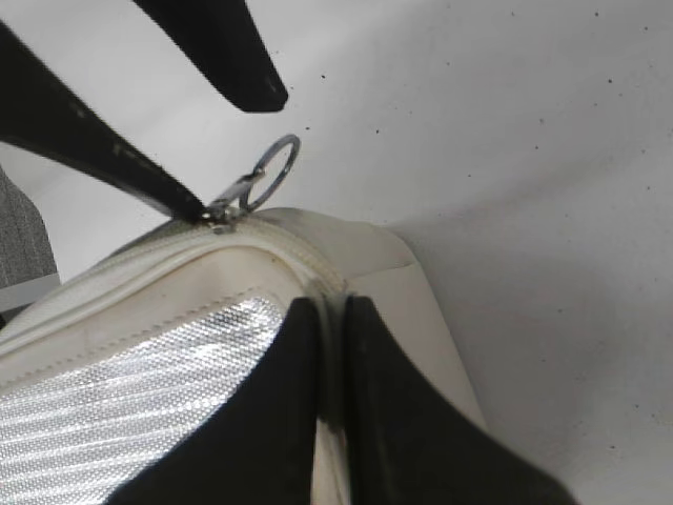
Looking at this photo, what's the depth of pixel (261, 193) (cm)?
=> 27.5
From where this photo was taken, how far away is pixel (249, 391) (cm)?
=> 8.1
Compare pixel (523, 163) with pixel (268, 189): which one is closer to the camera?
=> pixel (523, 163)
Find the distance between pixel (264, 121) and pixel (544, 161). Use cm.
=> 14.1
